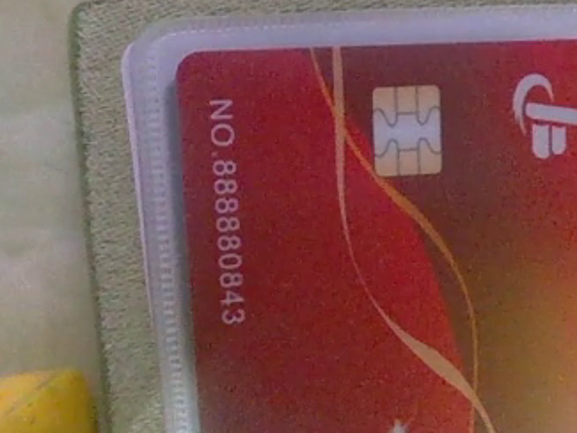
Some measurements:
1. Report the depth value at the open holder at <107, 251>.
0.096 m.
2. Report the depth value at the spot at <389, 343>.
0.092 m.
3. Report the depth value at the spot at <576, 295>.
0.091 m.
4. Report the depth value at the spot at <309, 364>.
0.093 m.
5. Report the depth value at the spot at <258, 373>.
0.093 m.
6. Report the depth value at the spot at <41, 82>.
0.095 m.
